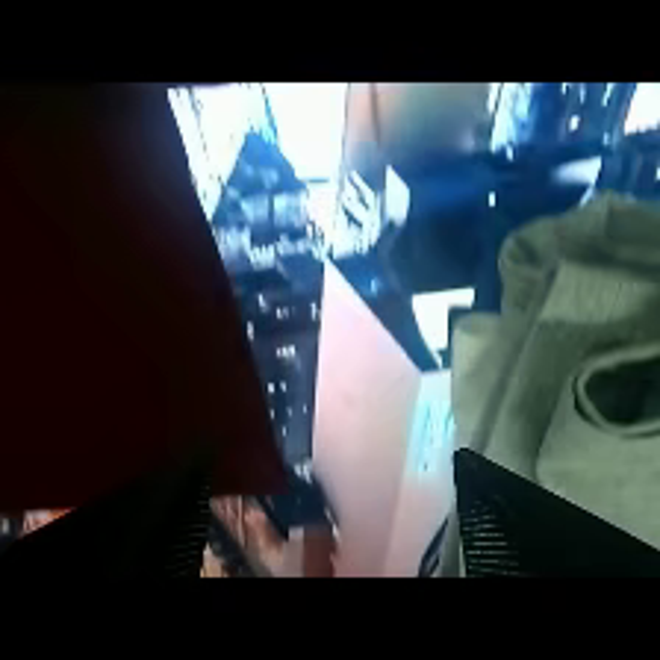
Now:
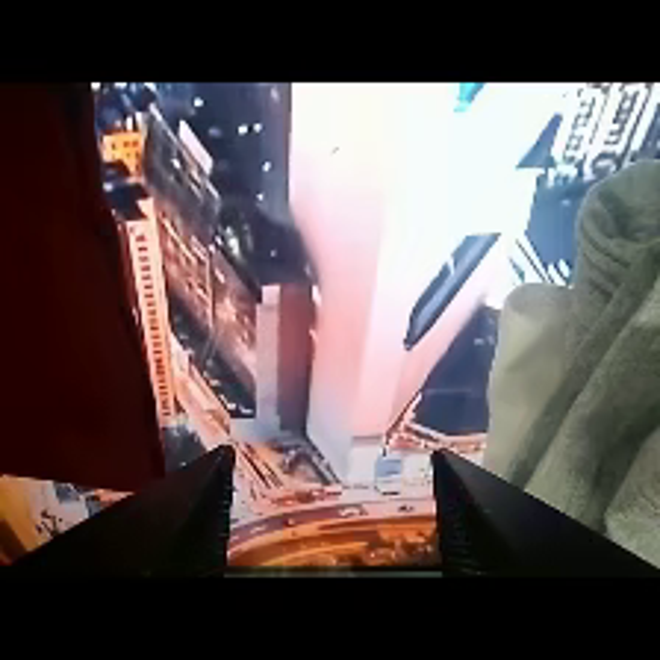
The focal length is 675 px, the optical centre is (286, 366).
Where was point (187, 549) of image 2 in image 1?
on the gripper
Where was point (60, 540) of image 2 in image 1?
on the gripper
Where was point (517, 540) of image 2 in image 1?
on the gripper
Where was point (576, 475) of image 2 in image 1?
[515, 447]
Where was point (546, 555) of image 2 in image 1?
on the gripper
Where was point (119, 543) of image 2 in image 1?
on the gripper
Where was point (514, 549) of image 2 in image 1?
on the gripper
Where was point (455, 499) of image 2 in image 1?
on the gripper
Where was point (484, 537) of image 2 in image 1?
on the gripper
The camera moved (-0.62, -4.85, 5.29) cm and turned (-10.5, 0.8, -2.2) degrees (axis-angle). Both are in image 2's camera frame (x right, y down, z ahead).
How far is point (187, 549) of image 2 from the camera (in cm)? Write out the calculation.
Same point in image 1: it moves with the camera, so can't triangulate
Depth by eye ≈ 13.1 cm
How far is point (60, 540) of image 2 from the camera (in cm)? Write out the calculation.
Same point in image 1: it moves with the camera, so can't triangulate
Depth by eye ≈ 11.1 cm
